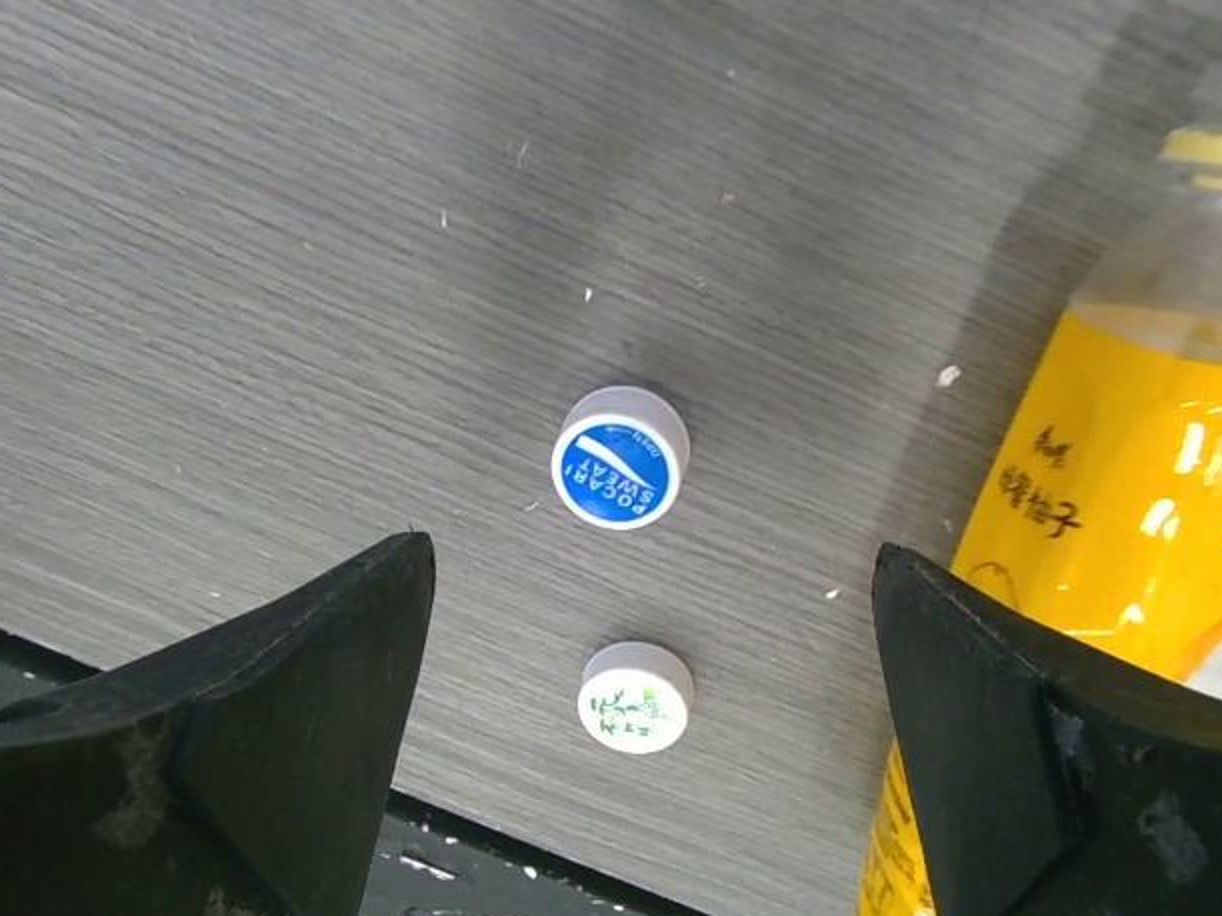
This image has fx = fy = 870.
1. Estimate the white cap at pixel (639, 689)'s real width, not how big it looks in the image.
~2.8 cm
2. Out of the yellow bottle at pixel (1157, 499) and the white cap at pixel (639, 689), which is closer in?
The yellow bottle
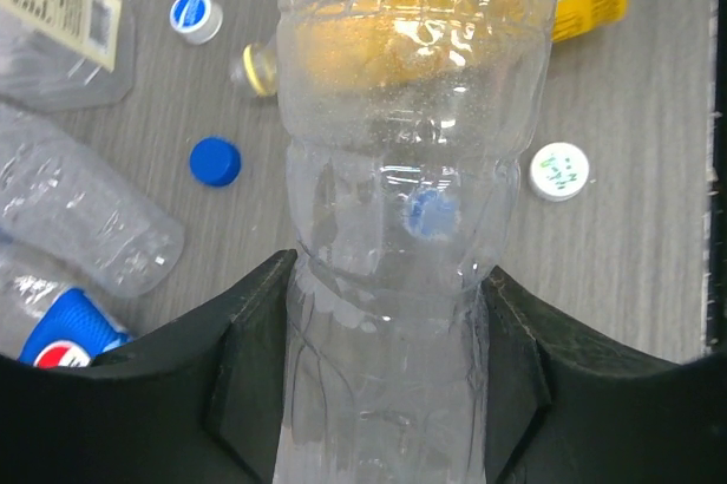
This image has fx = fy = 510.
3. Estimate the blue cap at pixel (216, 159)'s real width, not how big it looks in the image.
~3.2 cm
